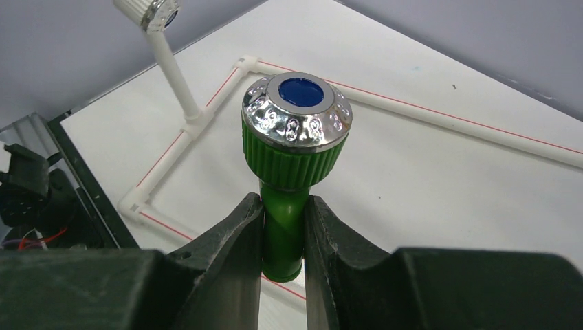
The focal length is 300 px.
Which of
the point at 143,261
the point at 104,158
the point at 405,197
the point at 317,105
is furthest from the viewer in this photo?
the point at 104,158

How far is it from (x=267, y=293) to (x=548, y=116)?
1.864ft

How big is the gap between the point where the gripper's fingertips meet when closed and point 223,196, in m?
0.36

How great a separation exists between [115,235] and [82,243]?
50 millimetres

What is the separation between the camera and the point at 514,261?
3.4 centimetres

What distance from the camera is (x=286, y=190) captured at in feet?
0.36

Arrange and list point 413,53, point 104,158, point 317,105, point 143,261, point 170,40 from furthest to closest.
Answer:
1. point 170,40
2. point 413,53
3. point 104,158
4. point 317,105
5. point 143,261

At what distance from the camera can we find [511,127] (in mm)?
514

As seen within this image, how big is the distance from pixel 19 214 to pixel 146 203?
16.2 centimetres

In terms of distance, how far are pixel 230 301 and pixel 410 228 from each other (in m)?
0.42

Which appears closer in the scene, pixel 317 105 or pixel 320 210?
pixel 317 105

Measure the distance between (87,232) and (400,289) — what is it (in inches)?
22.05

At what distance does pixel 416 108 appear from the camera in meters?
0.54

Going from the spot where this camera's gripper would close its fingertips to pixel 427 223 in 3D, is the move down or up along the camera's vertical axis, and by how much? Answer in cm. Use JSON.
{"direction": "down", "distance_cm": 7.0}

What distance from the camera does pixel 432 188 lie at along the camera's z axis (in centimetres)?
46.8

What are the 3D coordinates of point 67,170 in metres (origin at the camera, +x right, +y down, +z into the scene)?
(-0.409, 0.012, 0.541)

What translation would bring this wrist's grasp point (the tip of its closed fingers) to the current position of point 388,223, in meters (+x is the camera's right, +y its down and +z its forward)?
(0.152, 0.071, 0.297)

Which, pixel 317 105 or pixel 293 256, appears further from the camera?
pixel 293 256

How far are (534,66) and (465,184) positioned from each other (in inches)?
10.58

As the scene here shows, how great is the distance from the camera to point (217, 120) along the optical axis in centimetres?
57.9

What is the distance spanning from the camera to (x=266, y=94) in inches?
3.81

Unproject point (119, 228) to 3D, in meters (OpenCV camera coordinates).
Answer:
(-0.277, 0.106, 0.481)

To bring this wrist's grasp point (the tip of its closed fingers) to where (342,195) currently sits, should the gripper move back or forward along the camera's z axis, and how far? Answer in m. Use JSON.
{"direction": "forward", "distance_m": 0.326}

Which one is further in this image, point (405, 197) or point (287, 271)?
point (405, 197)

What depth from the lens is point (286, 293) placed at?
409 mm

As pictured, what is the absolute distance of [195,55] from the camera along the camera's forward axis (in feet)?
2.26

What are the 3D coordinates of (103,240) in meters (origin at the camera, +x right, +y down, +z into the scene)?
(-0.295, 0.123, 0.467)
